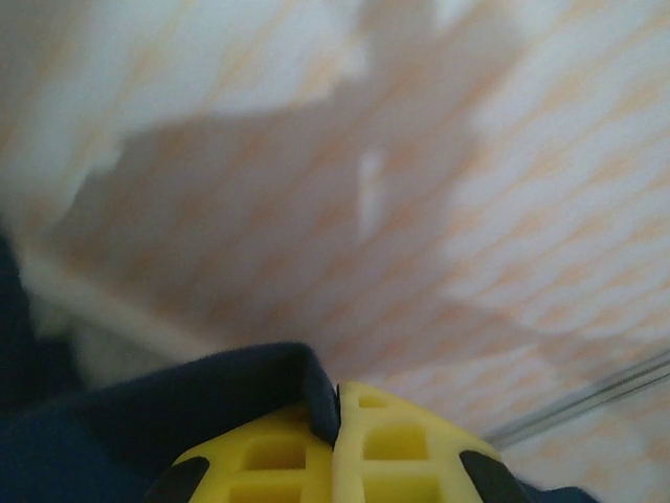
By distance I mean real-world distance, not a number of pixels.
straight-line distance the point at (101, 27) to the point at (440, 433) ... 0.497 meters
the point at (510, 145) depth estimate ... 0.513 meters
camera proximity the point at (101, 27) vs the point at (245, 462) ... the point at (245, 462)
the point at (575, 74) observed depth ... 0.462 meters
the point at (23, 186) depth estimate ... 0.519 meters
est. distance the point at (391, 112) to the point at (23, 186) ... 0.470 meters
